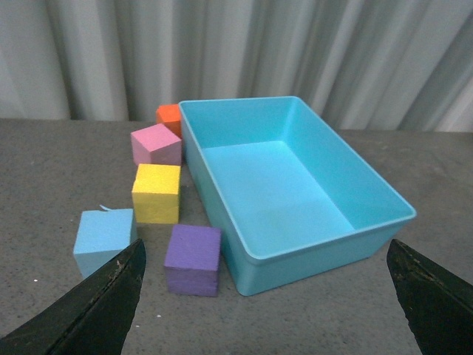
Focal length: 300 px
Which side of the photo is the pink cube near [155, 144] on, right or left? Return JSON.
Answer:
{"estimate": "left"}
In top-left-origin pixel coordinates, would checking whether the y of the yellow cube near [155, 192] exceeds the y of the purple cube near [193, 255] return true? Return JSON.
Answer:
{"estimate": "no"}
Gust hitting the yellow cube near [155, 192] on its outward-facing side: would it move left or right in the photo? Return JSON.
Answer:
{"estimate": "right"}
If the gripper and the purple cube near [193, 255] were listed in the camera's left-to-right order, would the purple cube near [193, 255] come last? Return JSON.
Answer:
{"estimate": "no"}
